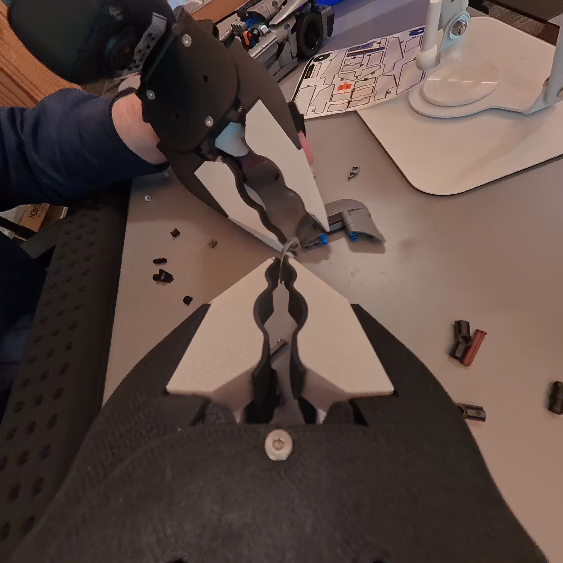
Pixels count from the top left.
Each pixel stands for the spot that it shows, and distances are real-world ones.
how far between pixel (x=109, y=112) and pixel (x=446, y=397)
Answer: ~15.0in
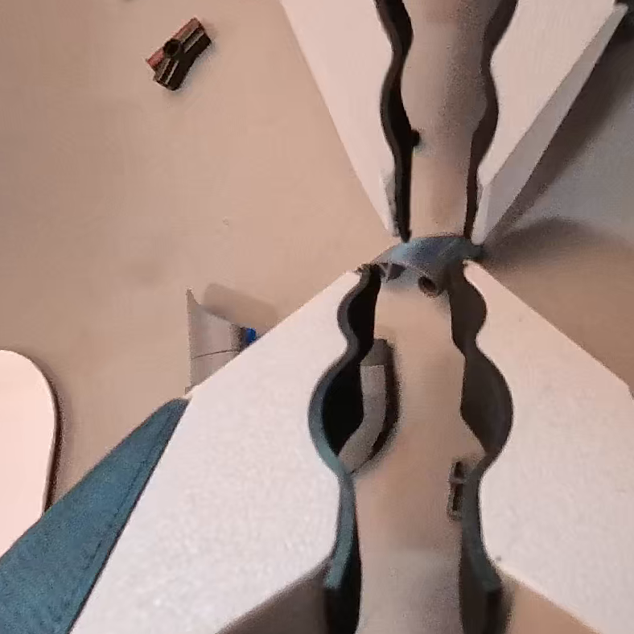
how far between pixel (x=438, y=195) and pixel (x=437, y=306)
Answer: ~1.3in
